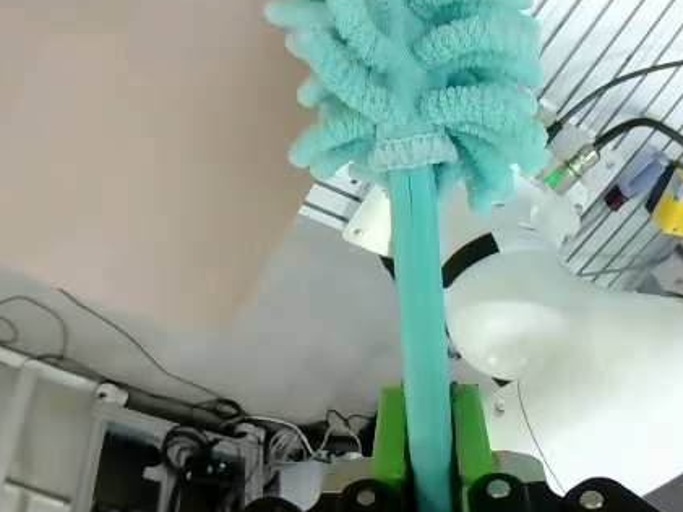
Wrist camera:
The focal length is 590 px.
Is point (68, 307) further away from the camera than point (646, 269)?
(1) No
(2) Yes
(2) Yes
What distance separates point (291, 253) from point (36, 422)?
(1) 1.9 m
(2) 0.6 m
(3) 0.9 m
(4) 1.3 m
(4) 1.3 m
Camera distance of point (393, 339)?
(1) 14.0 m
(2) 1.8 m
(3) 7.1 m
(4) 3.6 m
(2) 1.8 m
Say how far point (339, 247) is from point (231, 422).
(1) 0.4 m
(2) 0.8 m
(2) 0.8 m
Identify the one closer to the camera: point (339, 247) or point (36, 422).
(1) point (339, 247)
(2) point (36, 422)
(1) point (339, 247)
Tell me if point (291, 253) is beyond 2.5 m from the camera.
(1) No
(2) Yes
(1) No
